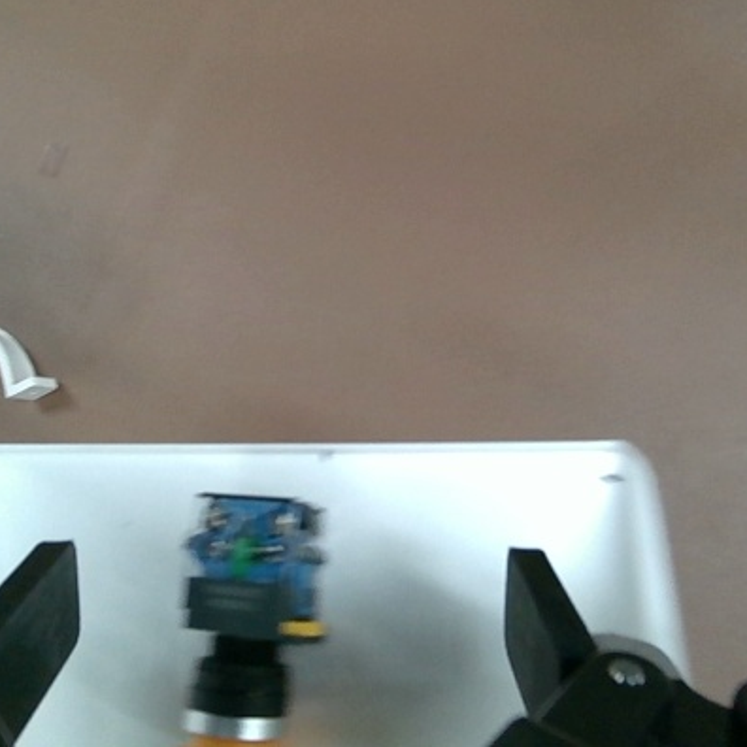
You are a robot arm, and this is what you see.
The straight-line distance between the gripper tips and the white curved clip is 41.7cm.
